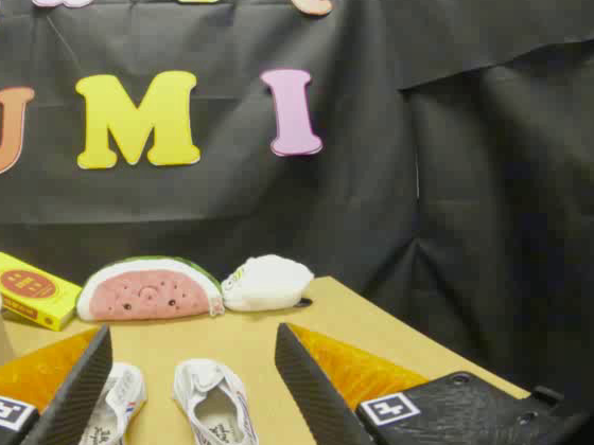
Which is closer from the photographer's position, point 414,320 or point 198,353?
point 198,353

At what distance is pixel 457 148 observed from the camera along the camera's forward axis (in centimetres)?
93.5

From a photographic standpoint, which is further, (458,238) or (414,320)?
(414,320)

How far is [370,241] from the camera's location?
1108mm

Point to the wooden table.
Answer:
(276,319)

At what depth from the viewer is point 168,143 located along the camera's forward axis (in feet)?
2.888

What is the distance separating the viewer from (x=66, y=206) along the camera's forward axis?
793 mm

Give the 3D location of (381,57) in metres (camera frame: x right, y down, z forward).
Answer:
(0.333, -0.624, 1.035)

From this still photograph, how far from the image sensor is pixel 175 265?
0.654 metres

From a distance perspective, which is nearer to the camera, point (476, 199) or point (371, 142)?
point (476, 199)

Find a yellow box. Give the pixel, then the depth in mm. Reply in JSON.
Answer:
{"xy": [23, 289], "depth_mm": 522}

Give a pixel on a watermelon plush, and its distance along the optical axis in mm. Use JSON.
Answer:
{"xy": [149, 290], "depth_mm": 604}

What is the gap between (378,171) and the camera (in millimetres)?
1076

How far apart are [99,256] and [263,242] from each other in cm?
48.0

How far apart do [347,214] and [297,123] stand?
0.359 metres

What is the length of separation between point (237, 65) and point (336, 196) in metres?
0.556

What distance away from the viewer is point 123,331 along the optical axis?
1.886 ft

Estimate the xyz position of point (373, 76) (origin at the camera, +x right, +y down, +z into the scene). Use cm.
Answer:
(28.7, -53.4, 103.2)

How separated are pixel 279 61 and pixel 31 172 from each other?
85.5 cm

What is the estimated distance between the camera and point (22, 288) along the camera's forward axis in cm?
52.3
